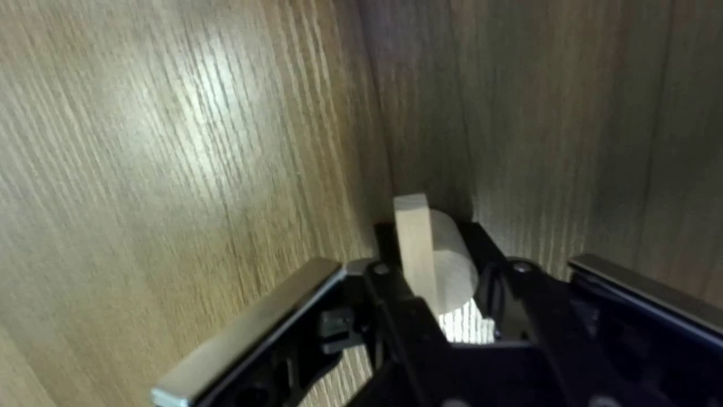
- Depth check: is point (242,220) in front of point (383,85) from the camera's point of view? Return a boolean.
- False
- What's the distance to point (277,73) from the camera position? In millimetres, please.
- 149 millimetres.
- Camera distance of point (376,185)? In millimetres, please.
- 171 millimetres.
- How much distance separates the camera from point (680,67)? In millimetres, please.
- 152 millimetres.
- Let me know the depth of point (220,37). In millimetres, please.
- 143 millimetres.
- What's the z-distance of point (631,76) from the camera? In millimetres, please.
- 153 millimetres.
- For the log: distance between point (376,185) and point (680,67)? In millimetres, please.
- 120 millimetres.
